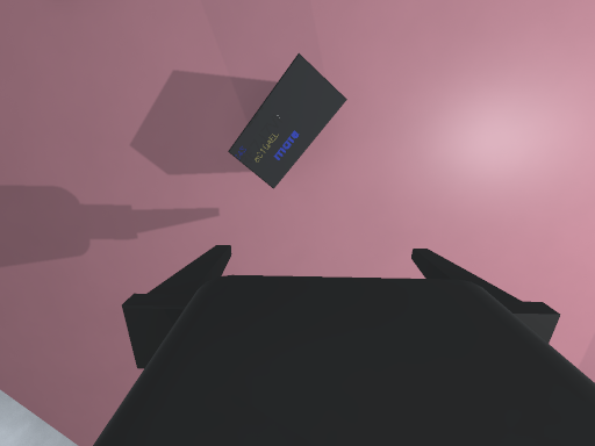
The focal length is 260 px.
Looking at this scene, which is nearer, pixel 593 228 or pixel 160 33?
pixel 160 33

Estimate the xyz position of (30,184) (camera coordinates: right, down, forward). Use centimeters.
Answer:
(-24.7, -3.6, 23.8)

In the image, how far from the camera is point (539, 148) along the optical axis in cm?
21.2

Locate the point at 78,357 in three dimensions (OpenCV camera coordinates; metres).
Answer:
(-0.260, 0.159, 0.305)

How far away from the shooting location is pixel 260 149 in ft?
0.458

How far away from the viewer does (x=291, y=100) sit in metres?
0.131

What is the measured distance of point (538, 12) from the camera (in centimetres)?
18.3

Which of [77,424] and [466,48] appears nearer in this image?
[466,48]

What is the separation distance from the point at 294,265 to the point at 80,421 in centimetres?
37.1

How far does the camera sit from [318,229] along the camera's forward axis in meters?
0.242

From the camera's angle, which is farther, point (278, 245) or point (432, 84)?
point (278, 245)

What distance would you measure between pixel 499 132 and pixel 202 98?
0.796 feet

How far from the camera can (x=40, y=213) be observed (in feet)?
0.812

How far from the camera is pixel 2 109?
0.218 metres

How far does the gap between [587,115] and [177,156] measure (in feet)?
1.101

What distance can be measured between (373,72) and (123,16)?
193mm

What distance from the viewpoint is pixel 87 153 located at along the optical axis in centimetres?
22.7
